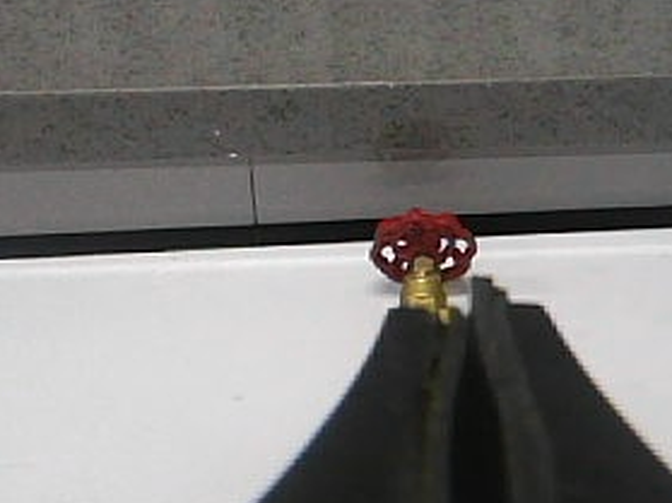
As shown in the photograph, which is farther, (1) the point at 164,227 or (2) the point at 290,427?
(1) the point at 164,227

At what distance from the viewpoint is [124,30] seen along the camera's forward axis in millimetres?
645

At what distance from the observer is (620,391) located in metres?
0.53

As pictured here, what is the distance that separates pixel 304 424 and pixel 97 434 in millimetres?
87

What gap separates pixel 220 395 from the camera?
21.34 inches

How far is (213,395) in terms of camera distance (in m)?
0.54

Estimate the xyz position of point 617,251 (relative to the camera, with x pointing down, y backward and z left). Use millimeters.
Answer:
(1, -613, -148)

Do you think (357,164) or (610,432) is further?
(357,164)

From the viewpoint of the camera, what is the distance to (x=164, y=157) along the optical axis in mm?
604

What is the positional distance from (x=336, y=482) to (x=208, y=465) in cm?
42.9

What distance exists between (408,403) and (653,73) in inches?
19.77

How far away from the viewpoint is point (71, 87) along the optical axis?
589mm

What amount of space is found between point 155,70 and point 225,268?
0.351 feet

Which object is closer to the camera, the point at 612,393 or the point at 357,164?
the point at 612,393

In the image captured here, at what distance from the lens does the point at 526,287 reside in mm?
592

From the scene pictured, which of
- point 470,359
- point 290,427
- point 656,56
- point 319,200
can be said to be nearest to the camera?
point 470,359

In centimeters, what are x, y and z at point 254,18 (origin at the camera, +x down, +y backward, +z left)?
(-12.9, -65.0, 4.6)

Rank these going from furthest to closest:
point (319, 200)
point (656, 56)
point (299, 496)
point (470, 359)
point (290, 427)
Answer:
point (319, 200), point (656, 56), point (290, 427), point (470, 359), point (299, 496)

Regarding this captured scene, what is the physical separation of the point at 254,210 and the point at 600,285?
18.4cm

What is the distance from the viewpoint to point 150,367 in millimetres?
562

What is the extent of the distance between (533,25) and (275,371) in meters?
0.23

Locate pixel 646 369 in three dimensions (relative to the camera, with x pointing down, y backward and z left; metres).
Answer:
(0.054, -0.537, -0.141)

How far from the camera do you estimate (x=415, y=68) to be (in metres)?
0.59
